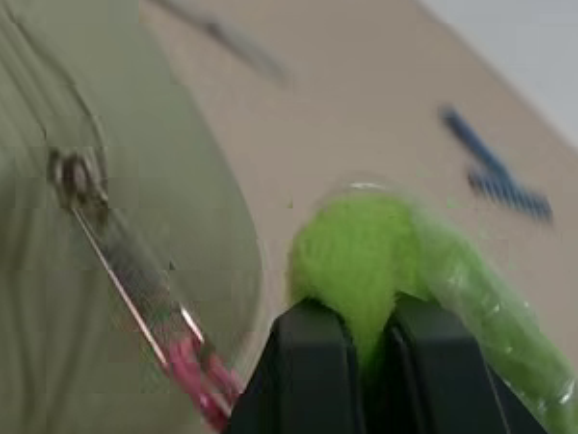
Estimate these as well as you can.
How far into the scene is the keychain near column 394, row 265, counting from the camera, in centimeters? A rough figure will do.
9 cm.
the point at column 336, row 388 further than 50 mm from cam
Yes.
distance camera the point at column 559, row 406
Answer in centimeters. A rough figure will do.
11 cm.
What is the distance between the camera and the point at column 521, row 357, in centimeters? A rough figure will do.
11 cm.
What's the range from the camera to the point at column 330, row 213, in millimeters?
96 mm.
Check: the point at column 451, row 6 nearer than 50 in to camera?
Yes.
